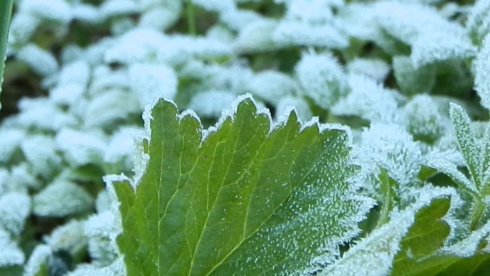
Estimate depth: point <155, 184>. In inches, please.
8.3 in.
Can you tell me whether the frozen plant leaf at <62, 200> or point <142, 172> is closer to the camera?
Point <142, 172>.
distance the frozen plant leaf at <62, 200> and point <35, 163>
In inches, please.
0.7 in.
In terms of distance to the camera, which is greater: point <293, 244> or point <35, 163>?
Point <35, 163>.
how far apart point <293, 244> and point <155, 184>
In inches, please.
1.3 in.
